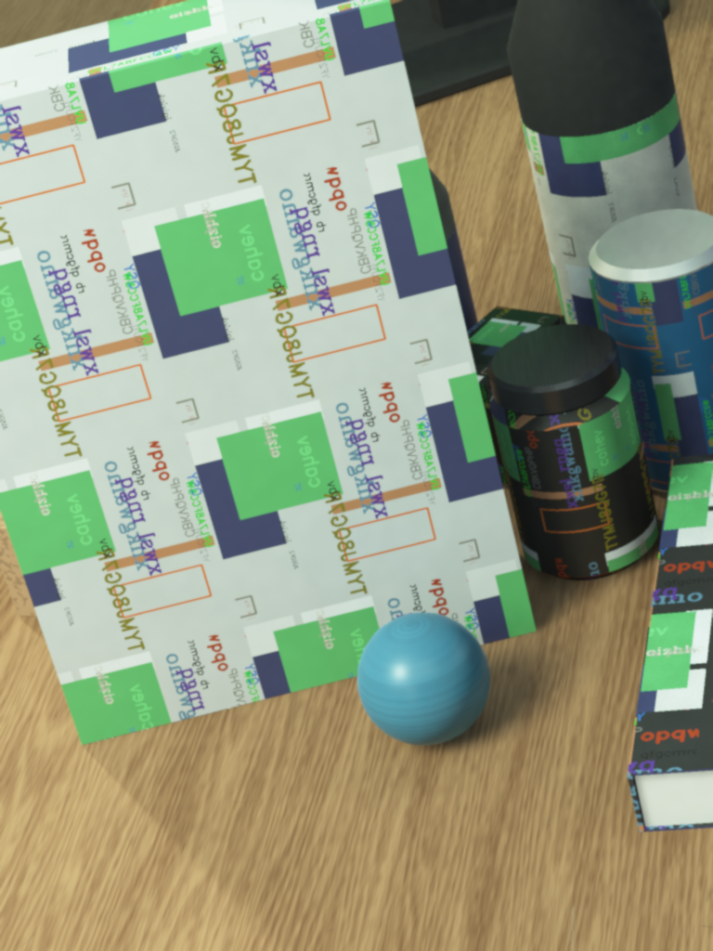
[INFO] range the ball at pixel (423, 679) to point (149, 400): 16.3 centimeters
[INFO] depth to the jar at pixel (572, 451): 116.4 centimeters
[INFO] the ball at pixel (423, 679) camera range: 109.1 centimeters
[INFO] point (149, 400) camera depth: 110.3 centimeters
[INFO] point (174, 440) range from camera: 111.3 centimeters
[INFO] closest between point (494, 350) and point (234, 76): Point (234, 76)
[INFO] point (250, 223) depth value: 106.9 centimeters
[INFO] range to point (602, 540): 118.9 centimeters
